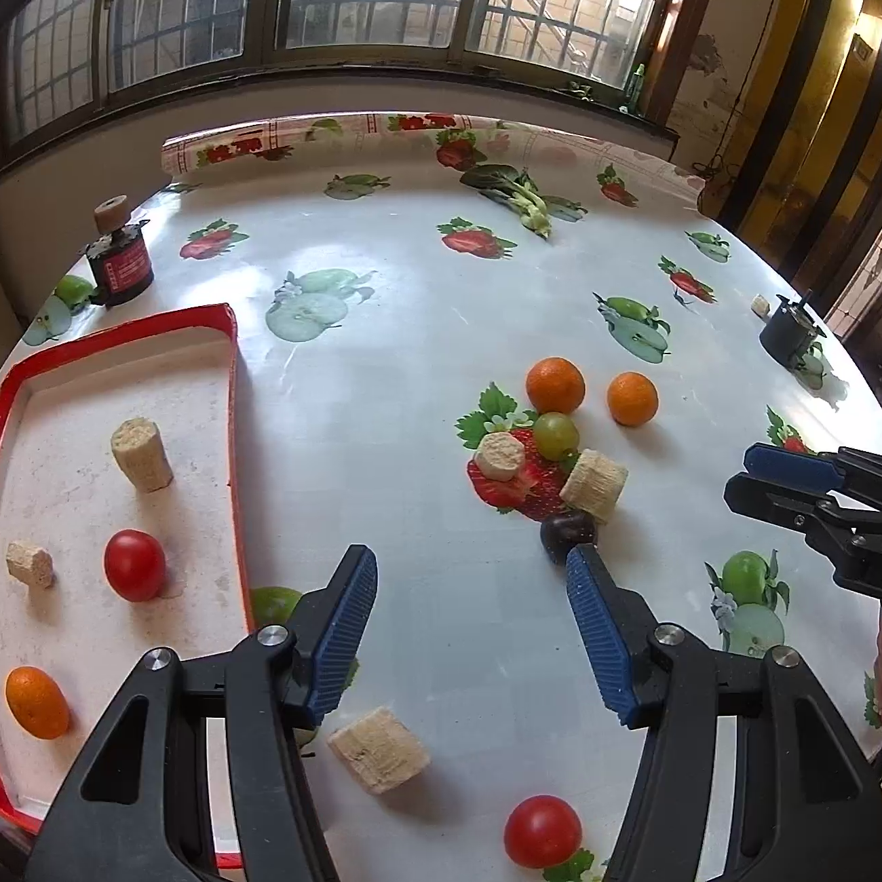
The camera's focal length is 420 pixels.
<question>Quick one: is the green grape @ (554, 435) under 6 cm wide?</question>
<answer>yes</answer>
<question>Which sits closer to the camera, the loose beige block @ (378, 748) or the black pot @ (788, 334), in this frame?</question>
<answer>the loose beige block</answer>
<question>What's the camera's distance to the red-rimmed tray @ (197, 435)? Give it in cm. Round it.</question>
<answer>20 cm</answer>
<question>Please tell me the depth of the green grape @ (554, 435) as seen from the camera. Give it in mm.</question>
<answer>223 mm</answer>
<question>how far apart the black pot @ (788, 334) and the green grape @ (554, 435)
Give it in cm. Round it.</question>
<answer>35 cm</answer>
